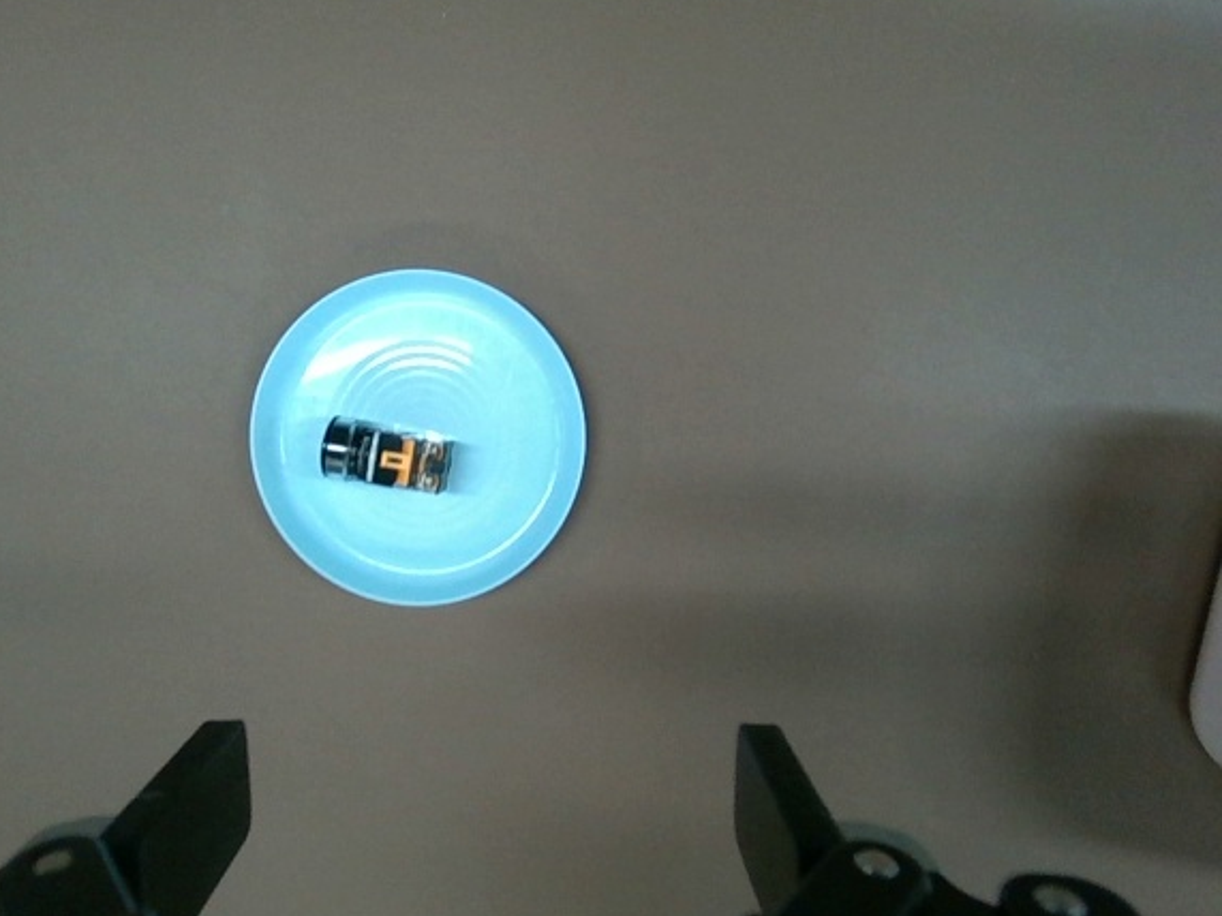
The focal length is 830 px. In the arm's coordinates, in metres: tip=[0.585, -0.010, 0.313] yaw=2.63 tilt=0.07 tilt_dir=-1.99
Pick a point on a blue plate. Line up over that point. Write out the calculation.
Blue plate: at (411, 349)
Where the gripper would land: (530, 558)
Offset right in the picture ≈ -0.065 m
Offset up in the picture ≈ 0.118 m
Picture right, in the arm's axes = (cos(yaw), sin(yaw)) = (cos(2.63), sin(2.63)) = (-0.872, 0.490)
Picture up, in the arm's axes = (-sin(yaw), cos(yaw)) = (-0.490, -0.872)
Move = offset right · picture right + offset up · picture up = -0.065 · (-0.872, 0.490) + 0.118 · (-0.490, -0.872) = (-0.001, -0.135) m
Target = tip + move = (0.585, -0.010) + (-0.001, -0.135) = (0.584, -0.145) m
Distance to move = √((-0.001)² + (-0.135)²) = 0.135 m
Lined up before the move (within 0.02 m)? 0.135 ≥ 0.02, so no
